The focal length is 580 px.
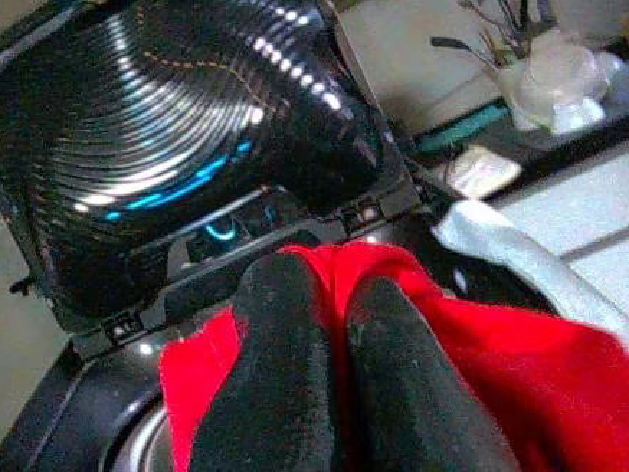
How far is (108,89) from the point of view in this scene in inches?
26.90

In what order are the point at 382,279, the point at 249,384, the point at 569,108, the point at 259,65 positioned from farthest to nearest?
the point at 569,108 → the point at 259,65 → the point at 382,279 → the point at 249,384

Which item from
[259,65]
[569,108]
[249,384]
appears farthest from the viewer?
[569,108]

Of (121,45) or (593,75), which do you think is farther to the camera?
(593,75)

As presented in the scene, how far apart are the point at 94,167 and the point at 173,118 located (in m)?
0.11

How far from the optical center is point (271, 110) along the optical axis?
67.6 cm

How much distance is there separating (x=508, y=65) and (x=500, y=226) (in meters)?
1.12

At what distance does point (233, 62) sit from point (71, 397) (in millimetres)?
452

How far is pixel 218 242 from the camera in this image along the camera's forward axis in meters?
0.73

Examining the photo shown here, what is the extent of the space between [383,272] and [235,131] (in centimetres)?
60.6

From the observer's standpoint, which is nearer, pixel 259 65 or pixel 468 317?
pixel 468 317

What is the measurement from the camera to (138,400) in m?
0.68

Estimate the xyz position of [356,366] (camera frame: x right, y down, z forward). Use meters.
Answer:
(0.005, 0.016, 0.073)

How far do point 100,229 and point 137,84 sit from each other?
0.589 feet

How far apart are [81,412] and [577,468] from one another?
27.86 inches

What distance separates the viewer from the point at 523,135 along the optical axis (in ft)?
4.53

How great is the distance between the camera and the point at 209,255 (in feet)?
2.40

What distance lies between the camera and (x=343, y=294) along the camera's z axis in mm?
89

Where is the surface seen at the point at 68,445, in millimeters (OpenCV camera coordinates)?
(-280, 238, 637)

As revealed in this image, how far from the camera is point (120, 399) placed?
27.19 inches

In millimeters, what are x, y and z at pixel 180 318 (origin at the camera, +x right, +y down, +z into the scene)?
(-176, 109, 753)

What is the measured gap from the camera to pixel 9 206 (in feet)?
2.37
